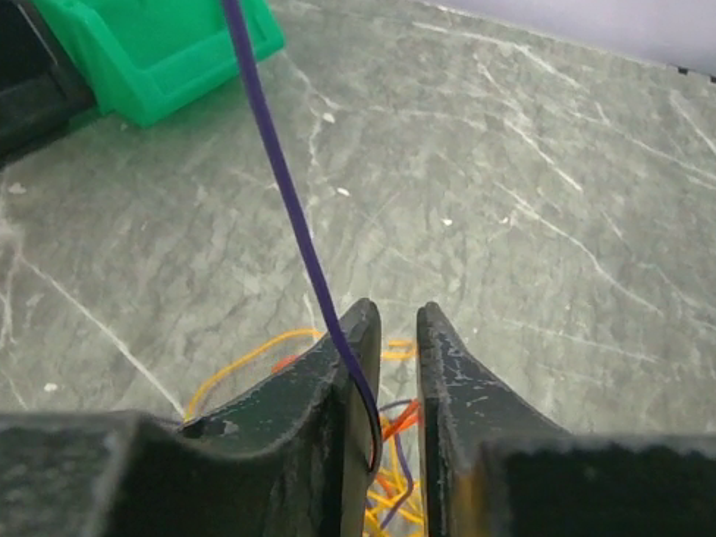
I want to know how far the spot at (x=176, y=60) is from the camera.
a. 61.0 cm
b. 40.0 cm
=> b.
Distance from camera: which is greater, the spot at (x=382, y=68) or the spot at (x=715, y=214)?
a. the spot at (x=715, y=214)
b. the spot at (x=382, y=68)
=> b.
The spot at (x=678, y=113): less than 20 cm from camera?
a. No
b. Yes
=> a.
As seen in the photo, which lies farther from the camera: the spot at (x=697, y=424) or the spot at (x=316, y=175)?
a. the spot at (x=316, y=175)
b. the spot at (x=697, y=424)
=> a.
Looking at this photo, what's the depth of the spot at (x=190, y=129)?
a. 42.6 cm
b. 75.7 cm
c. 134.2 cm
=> a.
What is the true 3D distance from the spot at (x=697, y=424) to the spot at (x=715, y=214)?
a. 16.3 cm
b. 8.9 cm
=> a.
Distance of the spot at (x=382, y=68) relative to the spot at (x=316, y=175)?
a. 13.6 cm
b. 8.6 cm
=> a.
